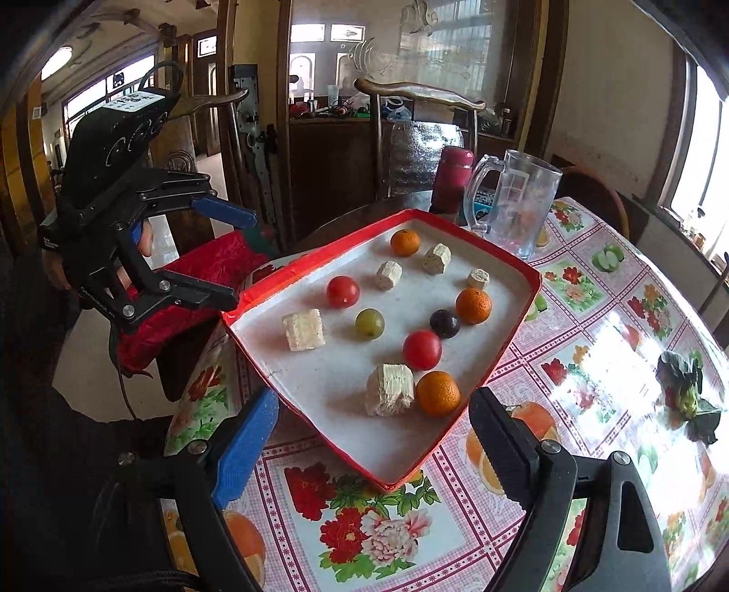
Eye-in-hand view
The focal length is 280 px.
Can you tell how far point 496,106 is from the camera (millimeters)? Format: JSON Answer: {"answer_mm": 1162}
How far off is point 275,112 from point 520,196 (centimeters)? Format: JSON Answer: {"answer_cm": 107.5}
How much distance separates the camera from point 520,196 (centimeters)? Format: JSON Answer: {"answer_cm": 29.4}
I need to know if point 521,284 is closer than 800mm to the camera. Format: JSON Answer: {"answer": true}
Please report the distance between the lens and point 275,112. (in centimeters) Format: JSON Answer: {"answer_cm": 88.5}
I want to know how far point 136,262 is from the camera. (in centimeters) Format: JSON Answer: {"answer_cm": 11.9}
